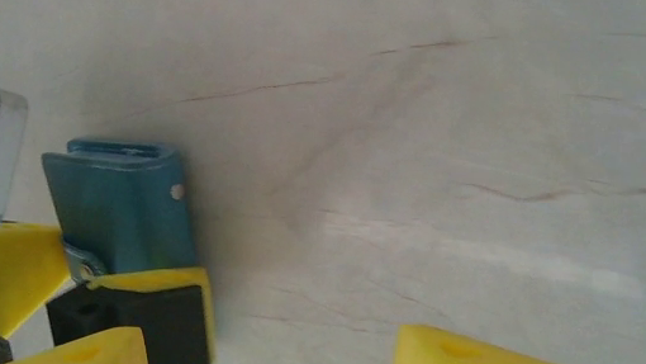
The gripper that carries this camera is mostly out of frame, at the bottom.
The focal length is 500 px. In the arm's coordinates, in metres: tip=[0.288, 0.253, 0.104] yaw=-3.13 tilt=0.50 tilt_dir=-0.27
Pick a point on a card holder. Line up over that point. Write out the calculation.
Card holder: at (120, 203)
Where the gripper would land: (392, 187)
Error right in the picture ≈ -0.100 m
Error up in the picture ≈ -0.014 m
Picture right, in the arm's axes = (cos(yaw), sin(yaw)) = (cos(-3.13), sin(-3.13)) = (-1.000, -0.012)
Picture up, in the arm's axes = (-sin(yaw), cos(yaw)) = (0.012, -1.000)
Move = error right × picture right + error up × picture up = -0.100 × (-1.000, -0.012) + (-0.014) × (0.012, -1.000) = (0.100, 0.015) m
Target = tip + move = (0.288, 0.253) + (0.100, 0.015) = (0.388, 0.268) m
Length of the move = √(0.100² + 0.015²) = 0.101 m
Lined up to begin with (within 0.02 m)? 0.101 ≥ 0.02, so no
